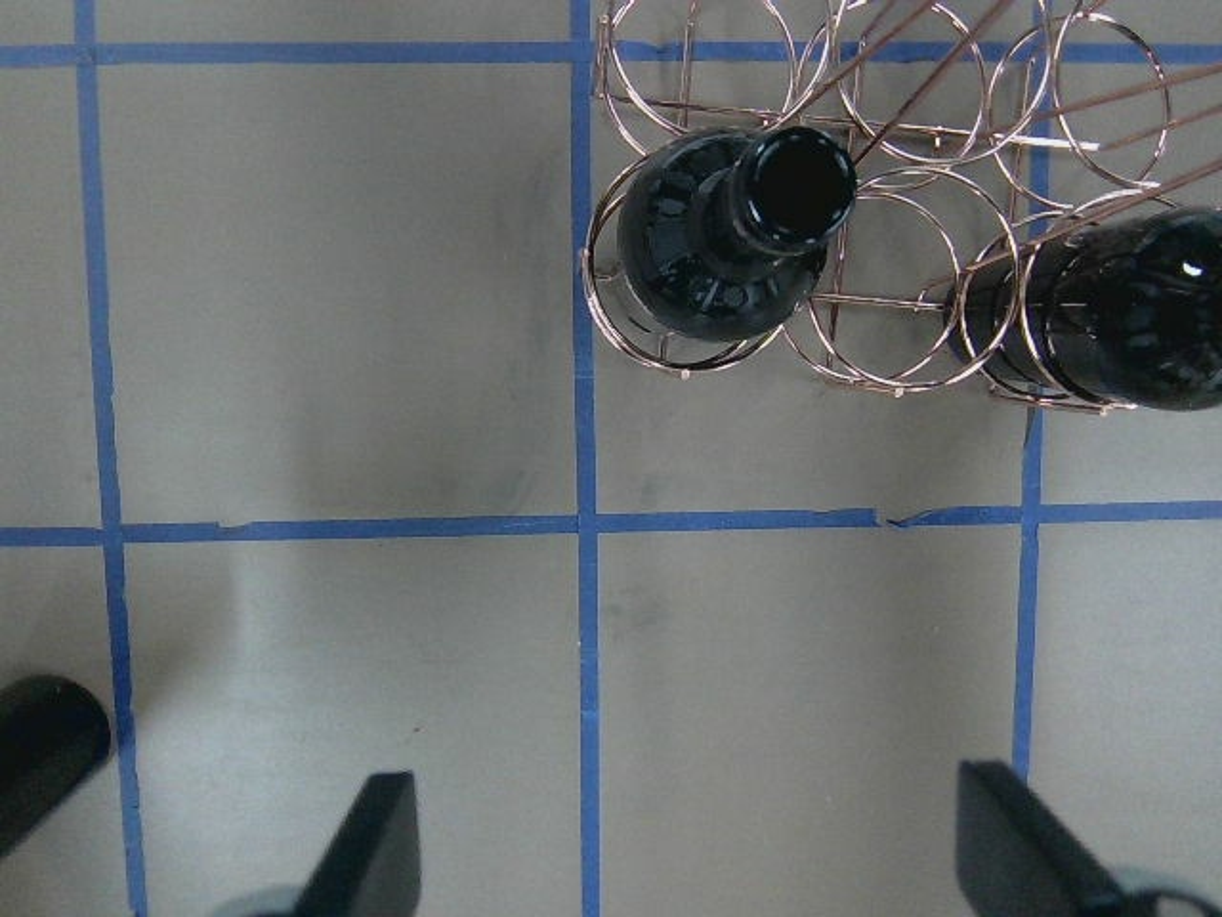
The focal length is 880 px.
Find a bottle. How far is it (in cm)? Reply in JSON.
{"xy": [732, 214], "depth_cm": 21.5}
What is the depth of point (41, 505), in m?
0.449
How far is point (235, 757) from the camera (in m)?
0.467
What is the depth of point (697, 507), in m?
0.463
